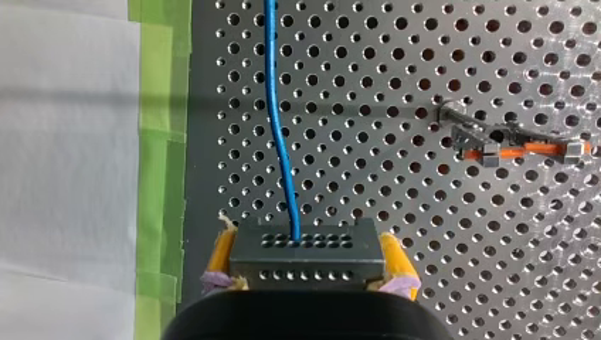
From the camera, how far is pixel [434, 193]? Measure in centimetres. Roughly is fine.
32
Is pixel [401, 68] set back farther from the camera than pixel [118, 271]?
No
Between pixel [485, 63] and pixel [30, 78], what's closest to the camera?
pixel [485, 63]
Depth to pixel [141, 293], please. Measure in centimetres. Roughly is fine.
39
